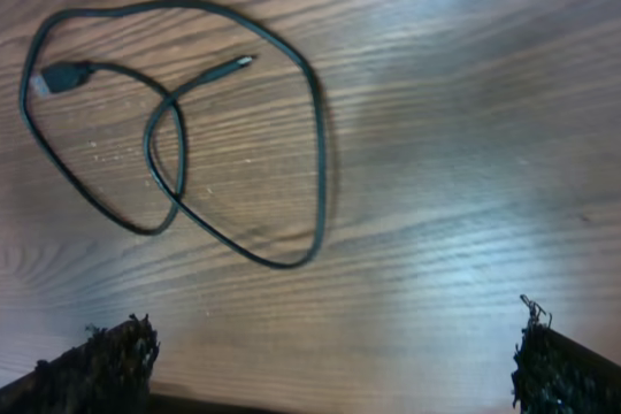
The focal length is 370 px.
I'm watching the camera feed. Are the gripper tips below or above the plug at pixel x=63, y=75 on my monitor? below
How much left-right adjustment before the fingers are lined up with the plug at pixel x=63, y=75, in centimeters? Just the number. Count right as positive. -17.9
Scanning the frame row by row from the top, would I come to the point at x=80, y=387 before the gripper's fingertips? no
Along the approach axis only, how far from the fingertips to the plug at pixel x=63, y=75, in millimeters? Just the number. 178
